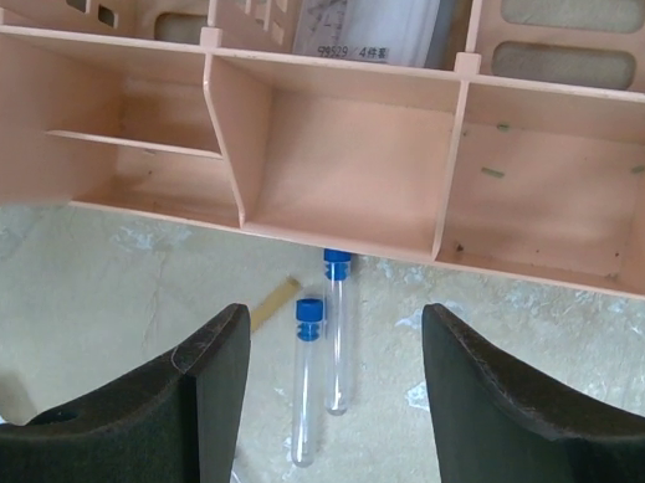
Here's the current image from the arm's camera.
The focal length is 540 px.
[request] For pixel (479, 180) and pixel (511, 457), which is farther from the camera?
A. pixel (511, 457)
B. pixel (479, 180)
[reply] B
[request] Not the pixel distance, the real one: how far is pixel (245, 257) from pixel (215, 272)?
[reply] 1.8 cm
[request] Report the depth value at pixel (306, 441).
A. 60.2 cm
B. 26.9 cm
C. 40.2 cm
[reply] B
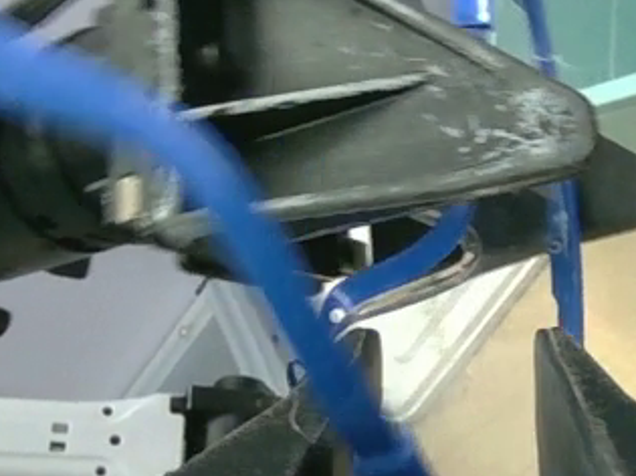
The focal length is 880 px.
[request] For pixel (174, 400) and pixel (352, 1), which is farther from the camera?
A. pixel (352, 1)
B. pixel (174, 400)
[reply] B
[request] Not the pixel distance, the real one: how far is pixel (352, 1) from pixel (287, 198)?
A. 2.7 cm
B. 4.2 cm
[reply] B
[request] Report the depth value at pixel (251, 382).
A. 88.3 cm
B. 56.3 cm
C. 35.9 cm
[reply] B
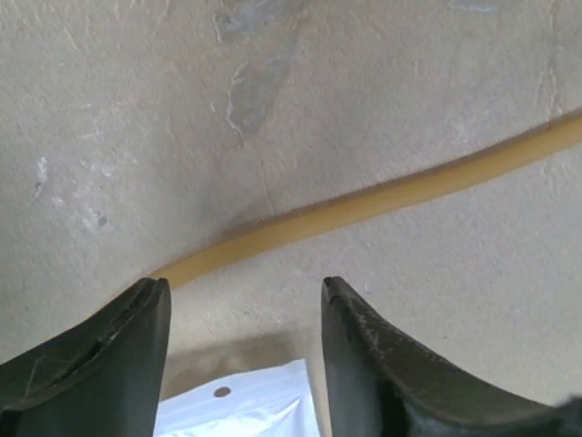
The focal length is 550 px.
[request] Not the pixel distance, the real one: how far is pixel (567, 124) from pixel (293, 9)?
A. 15.4 cm
B. 9.4 cm
C. 5.8 cm
[reply] B
[request] Report the depth value at pixel (190, 235).
A. 30.1 cm
B. 50.7 cm
C. 17.9 cm
[reply] C
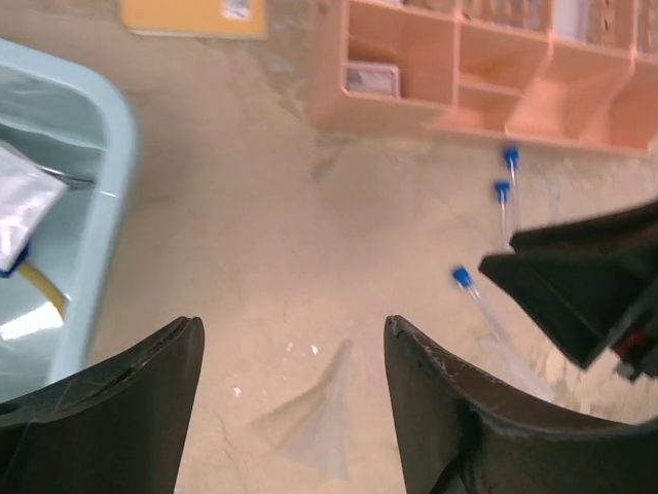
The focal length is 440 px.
[request] Not the pixel distance, the real one: how far is pixel (256, 141) from pixel (473, 50)?
A. 38.9 cm
B. 18.5 cm
[reply] B
[request] Report the depth value at pixel (256, 141).
A. 75.6 cm
B. 35.2 cm
[reply] B
